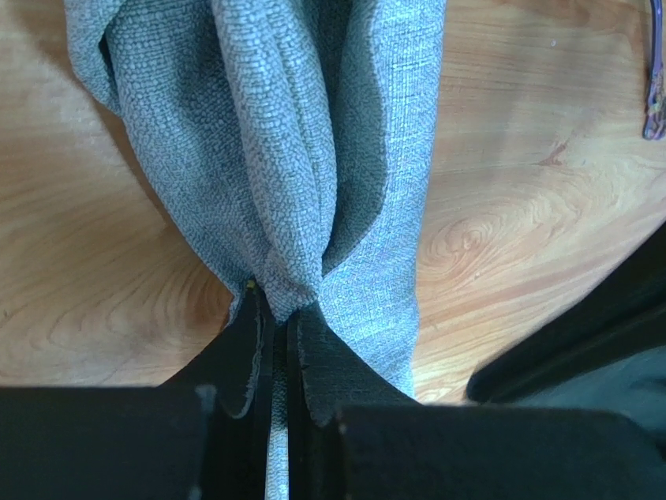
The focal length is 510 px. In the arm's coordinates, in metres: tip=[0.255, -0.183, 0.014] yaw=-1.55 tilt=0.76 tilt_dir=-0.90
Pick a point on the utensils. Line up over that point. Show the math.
Utensils: pixel (656, 72)
Spot straight below the gripper: (263, 282)
Error right in the picture ~ 0.250 m
Error up in the picture ~ 0.044 m
Picture right, in the arm's axes = (cos(yaw), sin(yaw)) = (cos(-1.55), sin(-1.55)) = (0.021, -1.000)
Picture up, in the arm's axes = (-sin(yaw), cos(yaw)) = (1.000, 0.021)
Move = error right * picture right + error up * picture up = 0.250 * (0.021, -1.000) + 0.044 * (1.000, 0.021) = (0.049, -0.249) m
Goal = tip + move = (0.255, -0.183) + (0.049, -0.249) = (0.304, -0.432) m
Length of the move = sqrt(0.049**2 + (-0.249)**2) = 0.254 m
Lined up before the move (within 0.02 m)? 0.254 >= 0.02, so no
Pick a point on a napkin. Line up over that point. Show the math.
Napkin: pixel (281, 118)
Spot straight below the gripper: (263, 282)
Error right in the picture ~ -0.015 m (measured parallel to the ground, though from here the point appears right of the landing spot)
Error up in the picture ~ 0.058 m
Picture right, in the arm's axes = (cos(yaw), sin(yaw)) = (cos(-1.55), sin(-1.55)) = (0.021, -1.000)
Picture up, in the arm's axes = (-sin(yaw), cos(yaw)) = (1.000, 0.021)
Move = error right * picture right + error up * picture up = -0.015 * (0.021, -1.000) + 0.058 * (1.000, 0.021) = (0.058, 0.016) m
Goal = tip + move = (0.255, -0.183) + (0.058, 0.016) = (0.313, -0.167) m
Length of the move = sqrt(0.058**2 + 0.016**2) = 0.060 m
Lined up before the move (within 0.02 m)? 0.060 >= 0.02, so no
